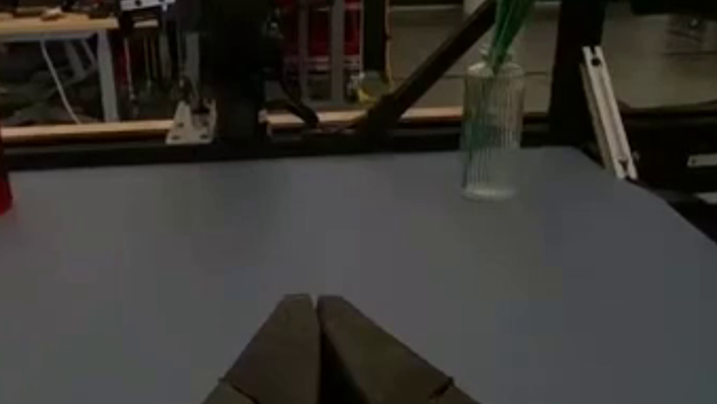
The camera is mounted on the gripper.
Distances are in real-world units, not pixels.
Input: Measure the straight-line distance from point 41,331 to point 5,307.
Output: Roughly 0.046 metres
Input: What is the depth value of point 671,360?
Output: Roughly 0.411 metres
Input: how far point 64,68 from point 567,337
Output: Roughly 3.473 metres
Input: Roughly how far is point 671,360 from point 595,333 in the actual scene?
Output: Roughly 0.043 metres
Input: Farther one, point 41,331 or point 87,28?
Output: Point 87,28
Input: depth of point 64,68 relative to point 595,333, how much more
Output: Roughly 2.952 metres
